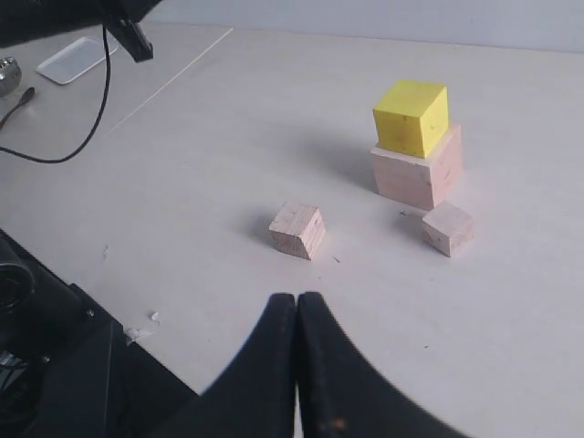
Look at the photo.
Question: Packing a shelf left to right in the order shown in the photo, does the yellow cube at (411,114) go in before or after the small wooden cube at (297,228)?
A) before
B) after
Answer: B) after

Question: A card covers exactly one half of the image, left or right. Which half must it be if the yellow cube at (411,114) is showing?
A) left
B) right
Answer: A) left

